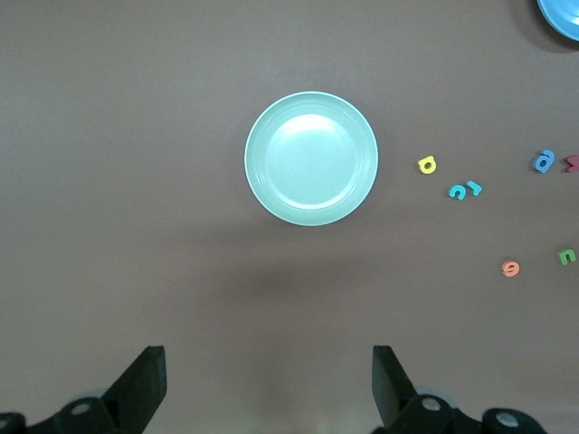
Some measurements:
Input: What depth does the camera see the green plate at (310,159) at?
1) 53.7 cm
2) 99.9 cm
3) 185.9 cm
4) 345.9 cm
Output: 1) 53.7 cm
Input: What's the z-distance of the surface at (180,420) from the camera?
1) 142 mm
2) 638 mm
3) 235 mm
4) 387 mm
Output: 2) 638 mm
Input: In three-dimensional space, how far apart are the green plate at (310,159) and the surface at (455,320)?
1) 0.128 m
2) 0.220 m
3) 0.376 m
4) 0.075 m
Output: 3) 0.376 m
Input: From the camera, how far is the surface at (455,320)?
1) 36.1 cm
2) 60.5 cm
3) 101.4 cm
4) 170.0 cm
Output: 2) 60.5 cm
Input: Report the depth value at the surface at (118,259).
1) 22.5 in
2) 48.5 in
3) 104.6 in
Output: 1) 22.5 in
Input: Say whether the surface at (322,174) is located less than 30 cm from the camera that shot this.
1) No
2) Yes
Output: 1) No
